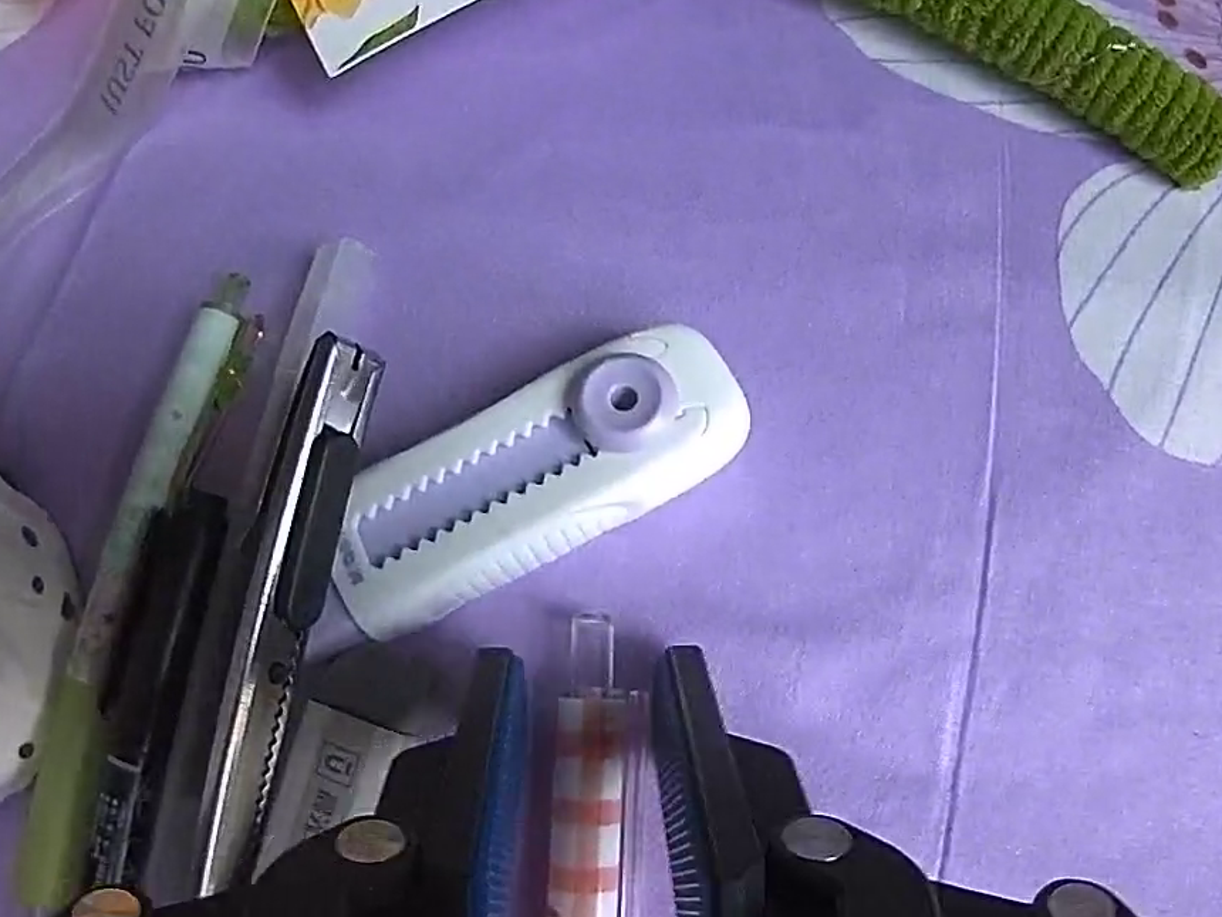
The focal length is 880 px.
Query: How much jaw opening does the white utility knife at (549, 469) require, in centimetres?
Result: 2.5 centimetres
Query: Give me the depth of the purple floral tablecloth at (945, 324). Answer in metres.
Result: 0.143 metres
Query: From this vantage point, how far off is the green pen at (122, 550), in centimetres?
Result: 13.8 centimetres
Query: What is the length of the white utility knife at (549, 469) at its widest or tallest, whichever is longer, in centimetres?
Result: 6.7 centimetres
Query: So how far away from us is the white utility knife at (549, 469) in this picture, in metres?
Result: 0.129 metres
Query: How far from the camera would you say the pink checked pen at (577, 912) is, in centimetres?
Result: 11.0 centimetres
